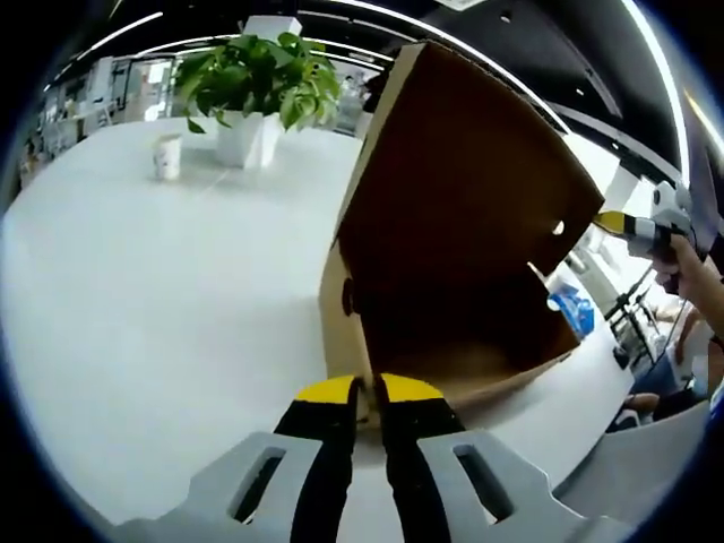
sensor-to-spot at (425,258) distance (cm)	24.4
sensor-to-spot at (286,354) distance (cm)	19.8
sensor-to-spot at (451,207) distance (cm)	20.2
sensor-to-spot at (260,93) distance (cm)	30.5
sensor-to-spot at (514,229) distance (cm)	23.5
sensor-to-spot at (359,69) distance (cm)	472.0
the spot at (255,368) depth estimate (cm)	17.7
the spot at (260,93)–the spot at (425,258) distance (cm)	39.6
